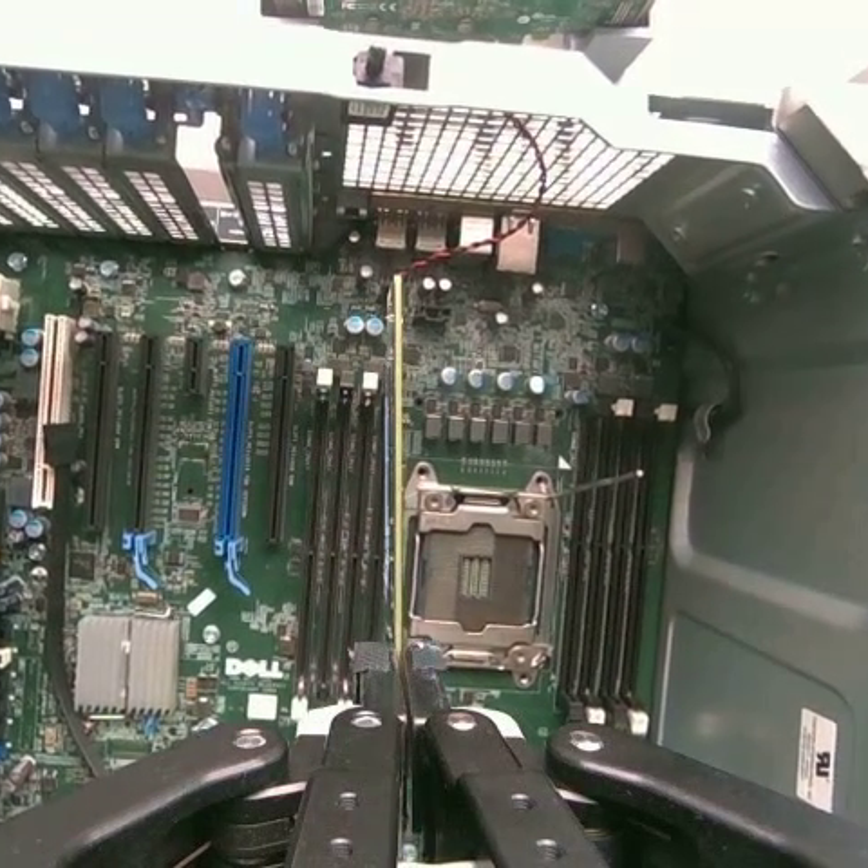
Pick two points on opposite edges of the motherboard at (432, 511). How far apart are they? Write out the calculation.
True span ≈ 30.8 cm
Endpoints: (7, 526), (668, 503)
Span in the image = √((668 - 7)² + (526 - 503)²) = 661 px
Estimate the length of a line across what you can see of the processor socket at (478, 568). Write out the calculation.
True span ≈ 8.4 cm
Endpoints: (471, 668), (484, 489)
Span in the image = √((484 - 471)² + (668 - 489)²) = 179 px
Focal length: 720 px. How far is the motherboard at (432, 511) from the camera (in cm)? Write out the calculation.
Depth = focal length × true span / span in the image = 720 × 30.8 / 661 = 33.5 cm
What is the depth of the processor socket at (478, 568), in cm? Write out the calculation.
Depth = focal length × true span / span in the image = 720 × 8.4 / 179 = 33.8 cm
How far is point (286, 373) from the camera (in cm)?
32.5
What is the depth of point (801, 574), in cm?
25.3
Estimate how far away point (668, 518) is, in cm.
34.2
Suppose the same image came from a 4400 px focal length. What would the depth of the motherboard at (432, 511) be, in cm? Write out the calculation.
Depth = focal length × true span / span in the image = 4400 × 30.8 / 661 = 205.0 cm
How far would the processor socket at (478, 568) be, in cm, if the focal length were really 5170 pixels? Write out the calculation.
Depth = focal length × true span / span in the image = 5170 × 8.4 / 179 = 242.6 cm
